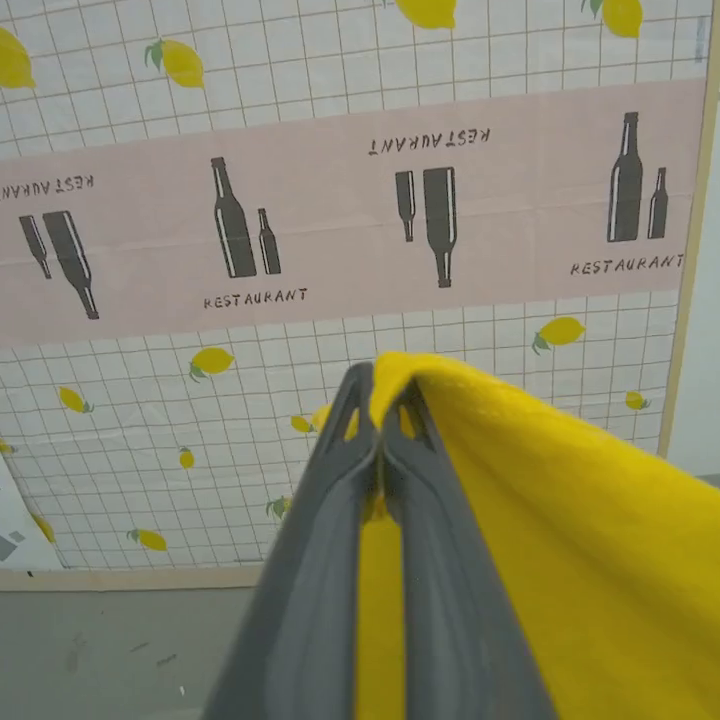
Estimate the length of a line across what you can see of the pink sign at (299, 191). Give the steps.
Real size ≈ 29.5 cm
Edge pixels: (294, 122), (311, 318)
Size in pixels = √((311 − 294)² + (318 − 122)²) = 197 px
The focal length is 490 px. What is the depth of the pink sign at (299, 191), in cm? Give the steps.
Depth = focal length × real size ÷ size in pixels = 490 × 29.5 ÷ 197 = 73.4 cm
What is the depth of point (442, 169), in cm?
71.0
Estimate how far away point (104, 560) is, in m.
1.052
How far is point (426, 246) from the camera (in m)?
0.754
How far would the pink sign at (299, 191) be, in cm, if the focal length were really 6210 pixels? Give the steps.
Depth = focal length × real size ÷ size in pixels = 6210 × 29.5 ÷ 197 = 929.9 cm
